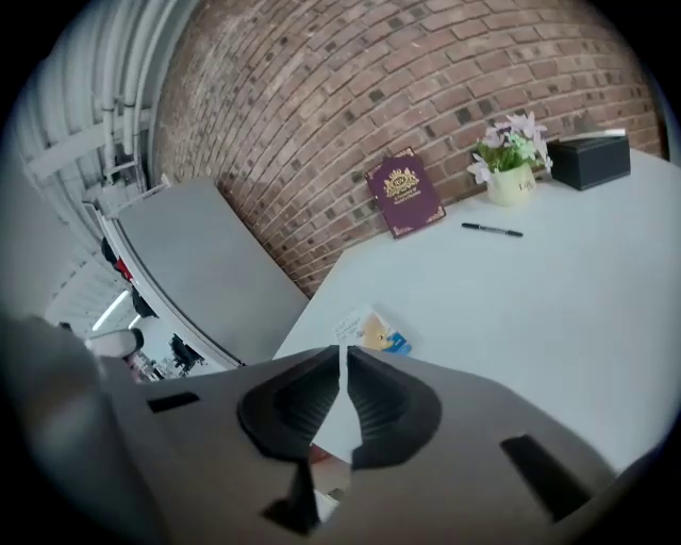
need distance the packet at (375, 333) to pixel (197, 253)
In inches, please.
29.3 inches
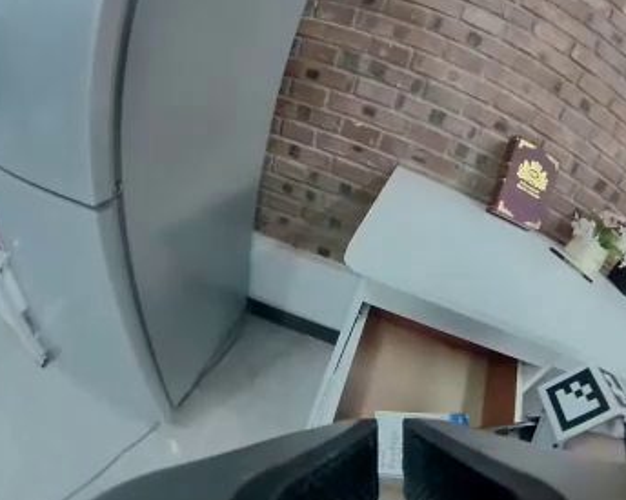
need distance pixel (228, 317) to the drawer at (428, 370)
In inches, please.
29.4 inches
